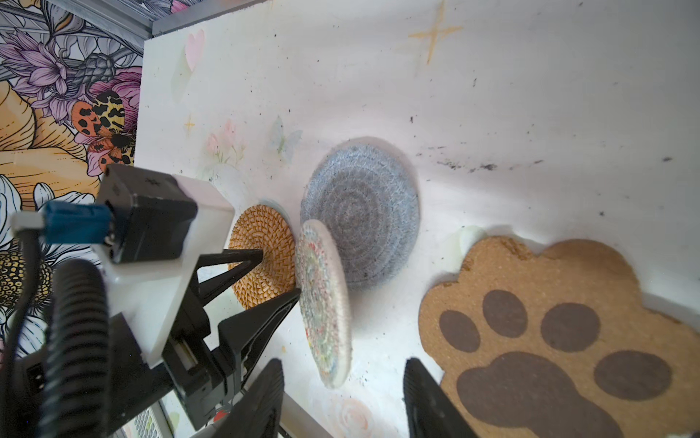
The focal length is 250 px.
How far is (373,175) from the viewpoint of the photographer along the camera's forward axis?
179mm

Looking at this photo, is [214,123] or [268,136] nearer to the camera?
[268,136]

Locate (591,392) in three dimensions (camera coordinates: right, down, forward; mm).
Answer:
(117, 71, 115)

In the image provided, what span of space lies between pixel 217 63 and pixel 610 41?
0.355 metres

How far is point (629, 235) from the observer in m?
0.113

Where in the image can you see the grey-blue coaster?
(371, 216)

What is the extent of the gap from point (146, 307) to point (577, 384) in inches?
8.52

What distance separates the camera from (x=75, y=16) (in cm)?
40.6

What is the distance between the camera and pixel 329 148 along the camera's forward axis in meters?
0.208

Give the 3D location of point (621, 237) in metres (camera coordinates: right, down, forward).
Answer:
(0.130, 0.002, 0.114)

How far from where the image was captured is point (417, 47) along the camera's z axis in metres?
0.166

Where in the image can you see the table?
[492, 113]

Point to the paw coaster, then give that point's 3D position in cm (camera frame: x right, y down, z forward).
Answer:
[549,273], at (10.4, 2.0, 12.4)

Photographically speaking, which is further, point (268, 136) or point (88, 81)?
point (88, 81)

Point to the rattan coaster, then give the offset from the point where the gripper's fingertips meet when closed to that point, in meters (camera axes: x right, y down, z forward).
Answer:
(261, 227), offset (-0.081, -0.054, 0.152)

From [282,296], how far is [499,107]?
0.186m

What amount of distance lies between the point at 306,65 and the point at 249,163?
0.109 meters

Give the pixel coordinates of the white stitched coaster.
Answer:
(323, 303)

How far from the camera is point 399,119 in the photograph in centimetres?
17.3

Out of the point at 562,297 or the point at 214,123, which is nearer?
the point at 562,297

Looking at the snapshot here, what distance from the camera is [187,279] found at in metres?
0.122

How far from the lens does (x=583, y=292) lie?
0.383 feet
